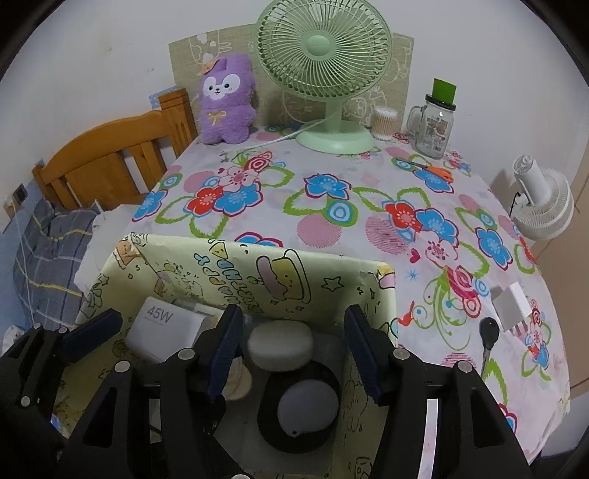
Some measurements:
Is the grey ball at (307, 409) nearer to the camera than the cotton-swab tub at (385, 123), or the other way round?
The grey ball
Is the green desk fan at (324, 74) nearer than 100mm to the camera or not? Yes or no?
No
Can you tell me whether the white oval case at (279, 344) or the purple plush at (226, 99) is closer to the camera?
The white oval case
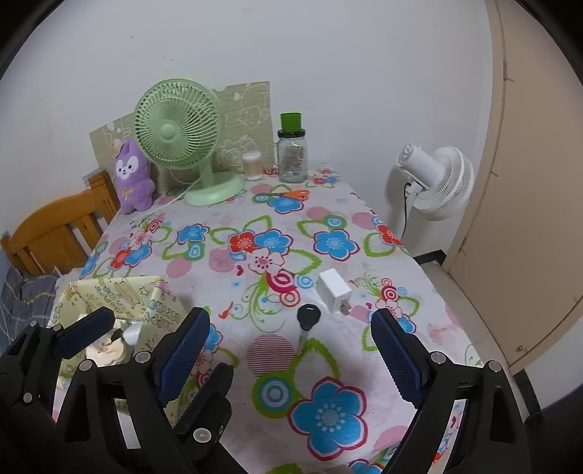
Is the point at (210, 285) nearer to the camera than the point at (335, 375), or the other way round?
The point at (335, 375)
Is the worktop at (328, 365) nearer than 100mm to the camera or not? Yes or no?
No
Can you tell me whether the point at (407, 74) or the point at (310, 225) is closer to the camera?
The point at (310, 225)
